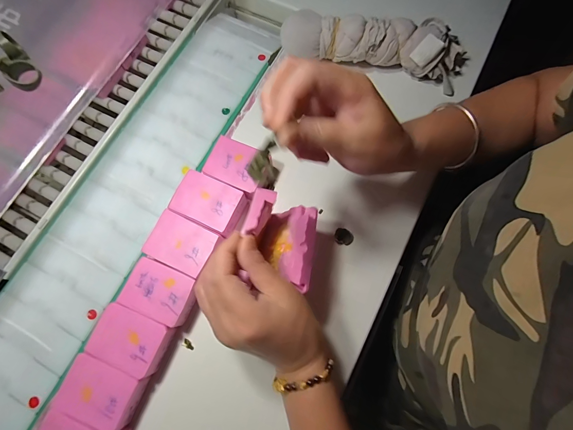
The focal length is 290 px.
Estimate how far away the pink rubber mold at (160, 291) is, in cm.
31.5
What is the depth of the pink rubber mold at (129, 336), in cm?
30.3
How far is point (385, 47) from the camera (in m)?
0.351
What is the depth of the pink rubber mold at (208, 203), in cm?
33.8
